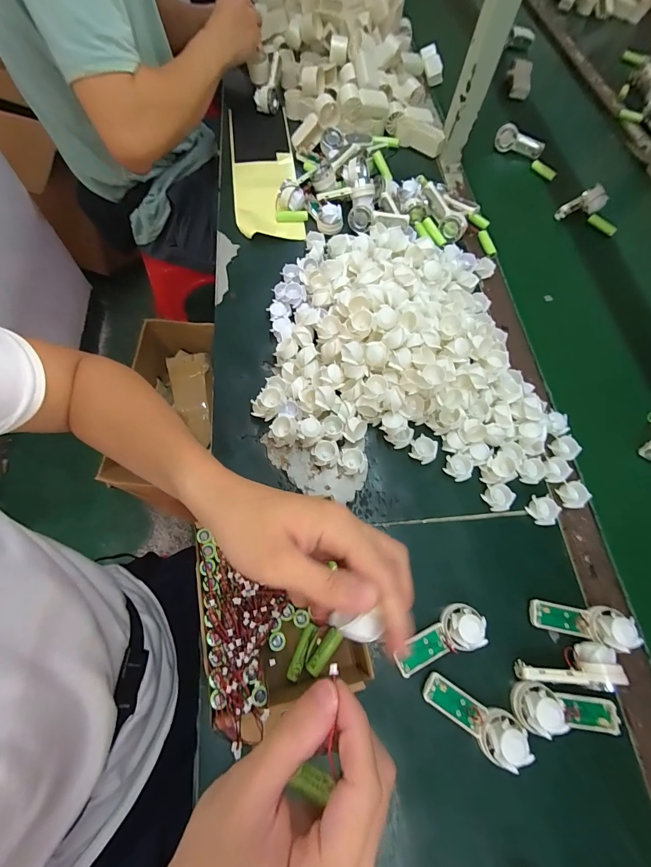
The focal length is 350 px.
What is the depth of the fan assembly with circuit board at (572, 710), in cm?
32.1
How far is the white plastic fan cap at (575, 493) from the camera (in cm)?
41.3
